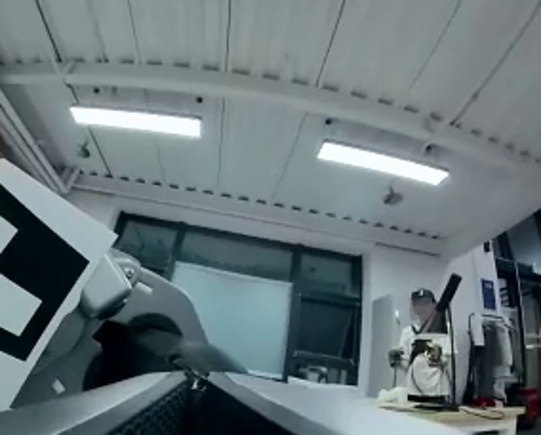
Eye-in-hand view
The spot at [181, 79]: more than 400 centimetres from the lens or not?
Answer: no
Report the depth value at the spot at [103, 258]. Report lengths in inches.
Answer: around 4.2 inches
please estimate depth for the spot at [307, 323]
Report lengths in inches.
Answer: around 147.0 inches
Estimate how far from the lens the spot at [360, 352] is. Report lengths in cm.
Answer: around 354.5 centimetres
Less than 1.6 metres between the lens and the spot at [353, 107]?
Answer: no
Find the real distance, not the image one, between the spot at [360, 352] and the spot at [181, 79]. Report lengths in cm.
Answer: around 364.9 centimetres
